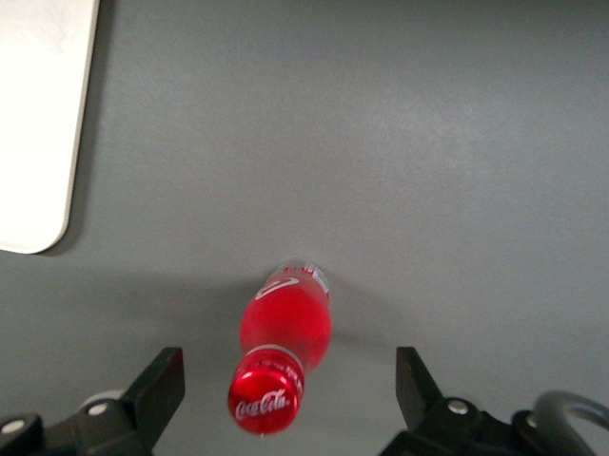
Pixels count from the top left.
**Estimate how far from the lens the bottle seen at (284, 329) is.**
I'd say 15.4 cm.

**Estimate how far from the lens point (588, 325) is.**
I'd say 30.8 cm.

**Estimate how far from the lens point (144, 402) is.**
I'd say 10.9 cm.

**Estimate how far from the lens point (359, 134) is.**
I'd say 30.8 cm.

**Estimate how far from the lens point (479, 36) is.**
I'd say 30.2 cm.

